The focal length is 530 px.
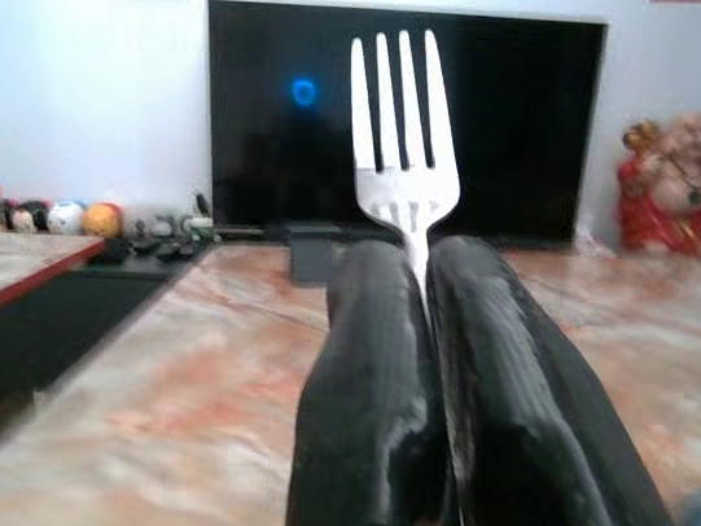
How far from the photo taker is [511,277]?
0.257 ft

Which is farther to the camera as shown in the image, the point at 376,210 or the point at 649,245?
the point at 649,245

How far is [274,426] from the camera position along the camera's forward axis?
1.201 ft

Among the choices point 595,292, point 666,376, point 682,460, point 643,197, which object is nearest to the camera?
point 682,460

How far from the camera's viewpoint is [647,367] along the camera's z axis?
478mm

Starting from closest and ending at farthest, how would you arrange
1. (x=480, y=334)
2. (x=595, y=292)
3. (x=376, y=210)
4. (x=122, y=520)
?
1. (x=480, y=334)
2. (x=376, y=210)
3. (x=122, y=520)
4. (x=595, y=292)

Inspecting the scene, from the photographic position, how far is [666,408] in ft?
1.34

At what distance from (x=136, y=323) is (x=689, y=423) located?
507 millimetres

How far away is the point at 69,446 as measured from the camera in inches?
13.31

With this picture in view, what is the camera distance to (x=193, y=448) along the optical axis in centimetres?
33.9

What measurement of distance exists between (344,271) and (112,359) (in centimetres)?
43.4

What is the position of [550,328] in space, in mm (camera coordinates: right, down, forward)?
(26, 9, 68)

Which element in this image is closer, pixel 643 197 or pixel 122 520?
pixel 122 520

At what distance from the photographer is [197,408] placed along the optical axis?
386 mm

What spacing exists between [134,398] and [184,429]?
0.212 ft

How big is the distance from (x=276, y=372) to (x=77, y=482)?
6.95 inches

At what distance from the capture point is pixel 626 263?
880 millimetres

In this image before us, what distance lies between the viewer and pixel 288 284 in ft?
2.28

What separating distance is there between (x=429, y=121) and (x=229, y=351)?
1.278 ft

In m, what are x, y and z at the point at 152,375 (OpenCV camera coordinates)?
(-0.166, 0.094, 0.435)

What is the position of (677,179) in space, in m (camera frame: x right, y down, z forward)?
(0.857, -0.219, 1.368)

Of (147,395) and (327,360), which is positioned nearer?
(327,360)

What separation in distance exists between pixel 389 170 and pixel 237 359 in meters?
0.38
